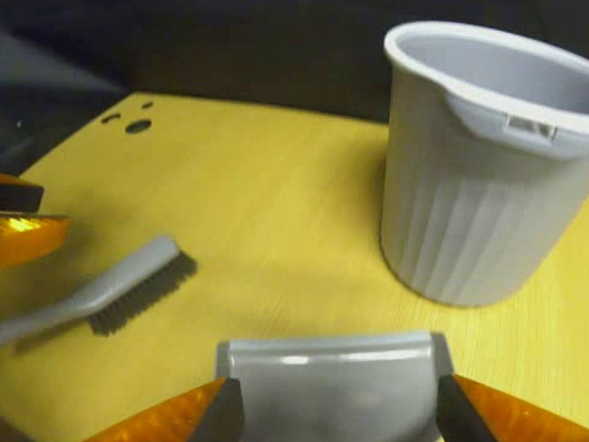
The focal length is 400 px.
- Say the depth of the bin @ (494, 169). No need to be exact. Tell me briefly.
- Roughly 231 mm from the viewpoint.
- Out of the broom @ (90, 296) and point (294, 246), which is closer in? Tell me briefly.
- Closer: the broom @ (90, 296)
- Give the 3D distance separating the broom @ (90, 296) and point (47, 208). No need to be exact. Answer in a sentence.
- The distance is about 292 mm.
